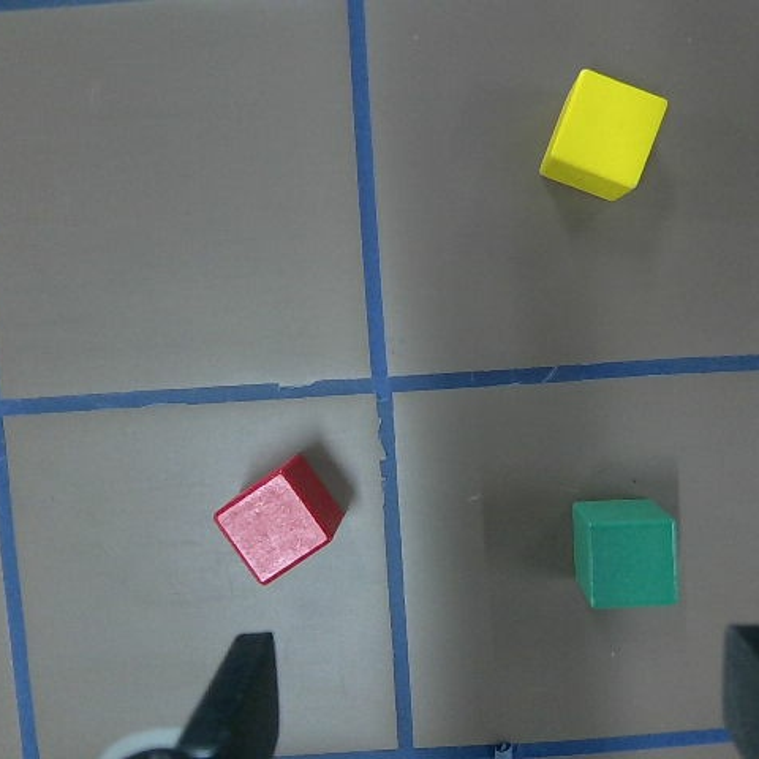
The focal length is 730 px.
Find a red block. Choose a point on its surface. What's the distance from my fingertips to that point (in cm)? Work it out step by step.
Where the fingertips would meet: pixel (494, 645), depth ≈ 16.0 cm
Red block: pixel (286, 514), depth ≈ 40.4 cm
Forward = object depth - fingertip depth = 40.4 - 16.0 = 24.4 cm
Right of the fingertips ≈ -9.5 cm
Down from the fingertips ≈ 1.5 cm
Distance = √(forward² + right² + down²) = √(24.4² + (-9.5)² + 1.5²) = 26.2 cm
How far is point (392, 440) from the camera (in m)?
0.451
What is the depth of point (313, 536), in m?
0.405
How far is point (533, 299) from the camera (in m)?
0.443
